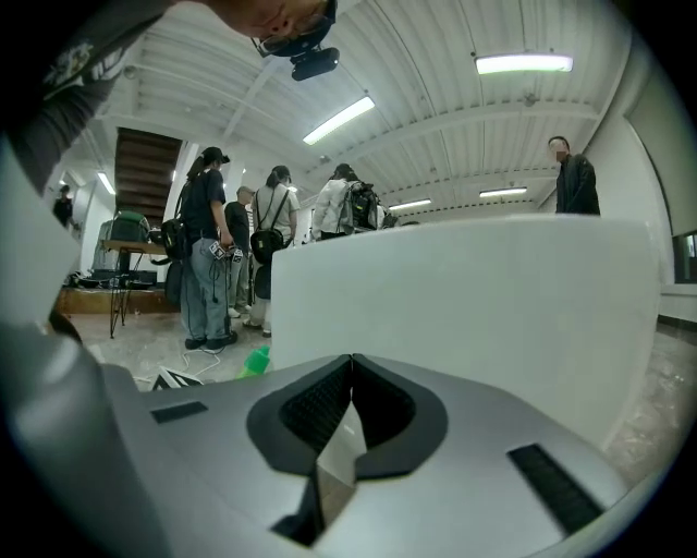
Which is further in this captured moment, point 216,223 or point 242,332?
point 242,332

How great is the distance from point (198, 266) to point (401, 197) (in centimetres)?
454.9

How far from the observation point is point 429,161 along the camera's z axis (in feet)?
9.292

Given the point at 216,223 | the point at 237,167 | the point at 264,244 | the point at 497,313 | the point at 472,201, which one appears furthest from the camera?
the point at 472,201

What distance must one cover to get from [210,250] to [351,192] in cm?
106.0

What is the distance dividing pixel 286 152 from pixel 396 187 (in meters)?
2.819

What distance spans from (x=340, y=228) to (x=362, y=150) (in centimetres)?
236.7

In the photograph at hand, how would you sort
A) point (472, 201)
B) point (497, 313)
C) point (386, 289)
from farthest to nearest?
point (472, 201), point (386, 289), point (497, 313)

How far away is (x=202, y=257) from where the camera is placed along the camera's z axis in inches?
33.55

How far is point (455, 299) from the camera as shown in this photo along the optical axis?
155 millimetres

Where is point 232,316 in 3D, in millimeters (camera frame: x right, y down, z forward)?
(-1441, 508, 1716)

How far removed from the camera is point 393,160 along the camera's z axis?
9.668 feet

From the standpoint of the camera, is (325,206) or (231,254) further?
(325,206)

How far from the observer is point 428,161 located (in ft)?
9.294

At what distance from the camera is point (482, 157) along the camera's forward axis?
91.60 inches

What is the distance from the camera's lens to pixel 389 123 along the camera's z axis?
6.641 feet

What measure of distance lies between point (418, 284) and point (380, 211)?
1.744m

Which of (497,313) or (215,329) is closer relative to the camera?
(497,313)

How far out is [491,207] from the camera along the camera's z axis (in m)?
3.661

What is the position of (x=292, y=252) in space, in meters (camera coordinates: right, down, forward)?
(-0.121, -0.047, 0.328)

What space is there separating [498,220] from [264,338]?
5.019 ft

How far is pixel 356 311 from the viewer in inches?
9.09

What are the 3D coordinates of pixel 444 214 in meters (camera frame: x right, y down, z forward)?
(2.885, -1.866, 4.468)
